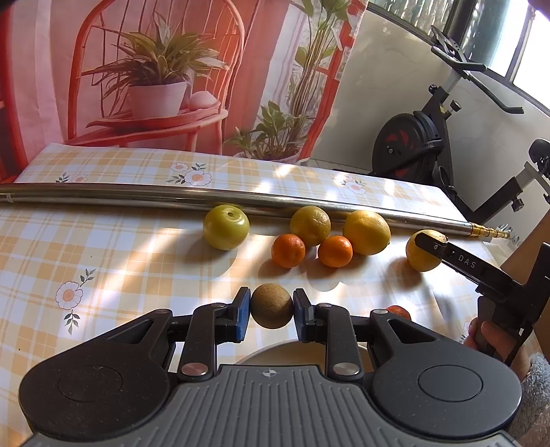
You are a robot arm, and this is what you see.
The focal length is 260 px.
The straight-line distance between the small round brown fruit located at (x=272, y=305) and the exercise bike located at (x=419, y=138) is 123.5 cm.
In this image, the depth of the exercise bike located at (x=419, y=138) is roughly 101.6 cm.
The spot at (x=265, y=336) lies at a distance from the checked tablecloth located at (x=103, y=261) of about 17.4 cm.
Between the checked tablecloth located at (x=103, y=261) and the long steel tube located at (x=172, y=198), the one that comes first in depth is the checked tablecloth.
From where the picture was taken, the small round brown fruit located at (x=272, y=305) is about 13.5 cm away.
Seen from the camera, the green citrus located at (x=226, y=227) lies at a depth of 24.2 cm.
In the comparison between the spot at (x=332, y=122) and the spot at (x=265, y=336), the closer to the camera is the spot at (x=265, y=336).
